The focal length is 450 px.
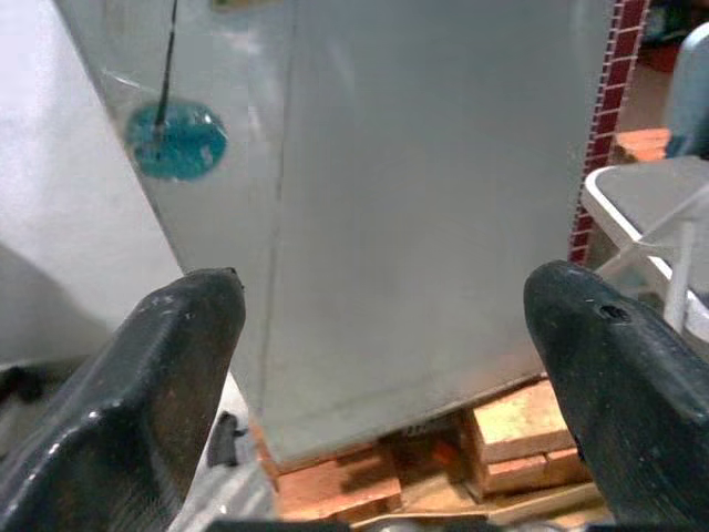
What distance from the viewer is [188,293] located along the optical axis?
79 millimetres

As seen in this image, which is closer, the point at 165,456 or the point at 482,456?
the point at 165,456

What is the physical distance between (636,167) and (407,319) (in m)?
0.553

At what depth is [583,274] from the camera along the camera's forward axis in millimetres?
88

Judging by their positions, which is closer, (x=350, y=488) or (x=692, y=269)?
(x=692, y=269)

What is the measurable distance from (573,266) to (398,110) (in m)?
0.341

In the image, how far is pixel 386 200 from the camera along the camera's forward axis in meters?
0.454

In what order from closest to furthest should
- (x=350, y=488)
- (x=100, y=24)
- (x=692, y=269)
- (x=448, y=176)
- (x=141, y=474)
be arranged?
1. (x=141, y=474)
2. (x=100, y=24)
3. (x=448, y=176)
4. (x=692, y=269)
5. (x=350, y=488)

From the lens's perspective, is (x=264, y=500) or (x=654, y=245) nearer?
(x=654, y=245)

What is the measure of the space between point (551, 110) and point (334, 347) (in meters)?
0.355

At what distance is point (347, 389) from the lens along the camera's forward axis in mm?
610

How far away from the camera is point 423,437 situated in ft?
2.880

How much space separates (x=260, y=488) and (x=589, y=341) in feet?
3.038

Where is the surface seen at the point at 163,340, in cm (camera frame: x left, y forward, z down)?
(2.9, 6.7, 1.1)

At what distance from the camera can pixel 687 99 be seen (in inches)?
29.77

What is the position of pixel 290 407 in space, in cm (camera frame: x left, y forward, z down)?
(9.0, 60.3, 19.0)

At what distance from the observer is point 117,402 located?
2.25 inches

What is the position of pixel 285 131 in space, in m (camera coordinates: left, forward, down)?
(0.063, 0.386, -0.115)

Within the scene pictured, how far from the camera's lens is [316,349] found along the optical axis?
1.800ft

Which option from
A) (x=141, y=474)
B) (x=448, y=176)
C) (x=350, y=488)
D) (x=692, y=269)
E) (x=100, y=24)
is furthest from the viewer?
(x=350, y=488)

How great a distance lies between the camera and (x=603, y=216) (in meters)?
0.751

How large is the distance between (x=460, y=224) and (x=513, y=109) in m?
0.129
